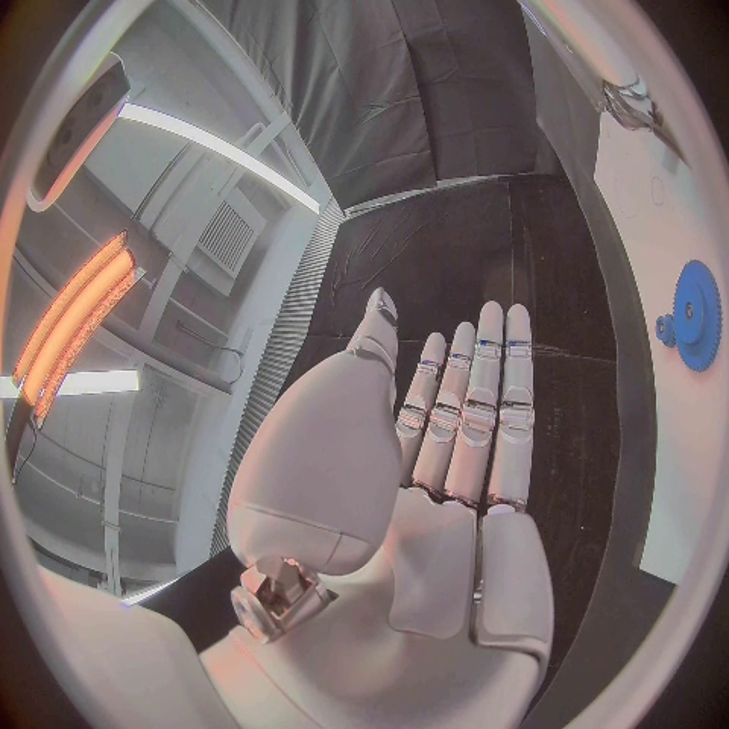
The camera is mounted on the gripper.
Question: Which one is more distant from the lens: pixel <204, 486> or pixel <240, 243>?
[A] pixel <204, 486>
[B] pixel <240, 243>
Answer: B

Question: Guess how far pixel <254, 306> is from the lens.
[A] 1.68 m
[B] 3.30 m
Answer: A

Question: What's the camera depth reading for pixel <240, 237>?
[A] 2.78 m
[B] 1.69 m
Answer: B

Question: I'd like to know the distance between pixel <254, 306> and pixel <240, 237>.
[A] 0.38 m
[B] 0.65 m
[C] 1.12 m
Answer: B

Question: Report the depth value at pixel <489, 286>.
[A] 3.25 m
[B] 0.32 m
[C] 0.69 m
[D] 1.50 m
Answer: C

Question: Let me know the depth of pixel <416, 343>.
[A] 2.45 m
[B] 1.14 m
[C] 0.78 m
[D] 1.67 m
Answer: C

Question: Distance of pixel <321, 146> from the lens?
[A] 1.93 m
[B] 4.01 m
[C] 0.45 m
[D] 0.93 m
Answer: D

